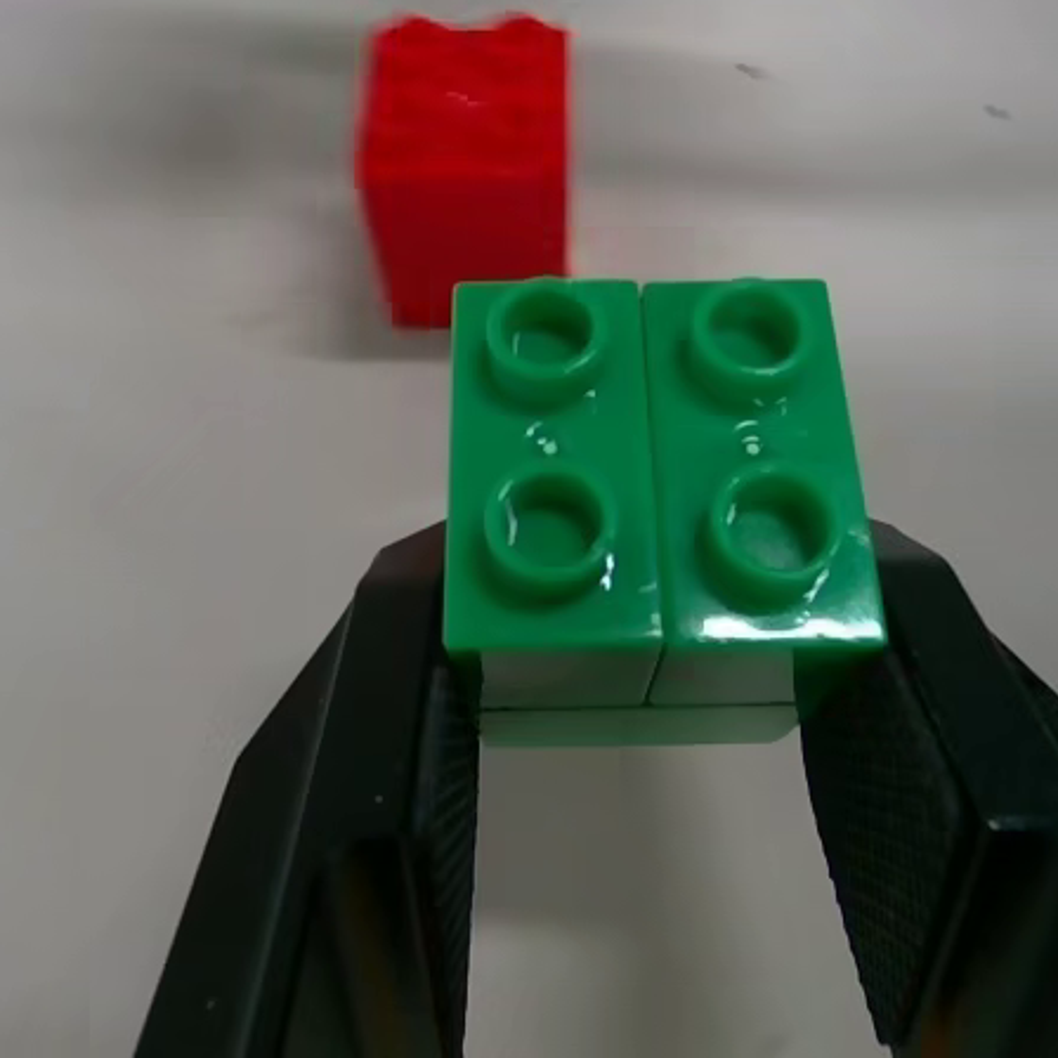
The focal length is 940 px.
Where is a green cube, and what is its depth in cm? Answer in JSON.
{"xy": [551, 575], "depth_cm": 6.9}
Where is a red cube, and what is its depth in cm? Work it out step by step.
Pixel: (461, 166)
Opposite edges: (357, 171), (565, 171)
Size in the image = 565 - 357 = 208 px
True size ~ 2.8 cm
Depth = focal length * true size / size in the image = 940 * 2.8 / 208 = 12.7 cm
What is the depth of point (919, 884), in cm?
6.3
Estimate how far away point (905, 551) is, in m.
0.080
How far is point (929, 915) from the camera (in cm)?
6.2
